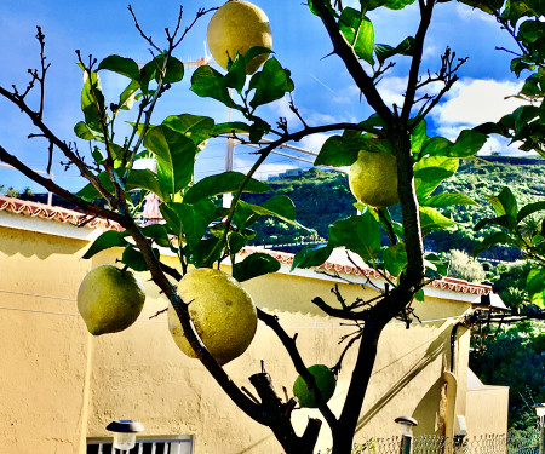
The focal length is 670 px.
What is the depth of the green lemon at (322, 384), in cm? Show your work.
Edge pixels: (314, 364), (314, 408)
Actual size ~ 6.1 cm
Size in the image = 408 - 364 = 44 px
Distance = focal length * actual size / size in the image = 670 * 6.1 / 44 = 92.9 cm
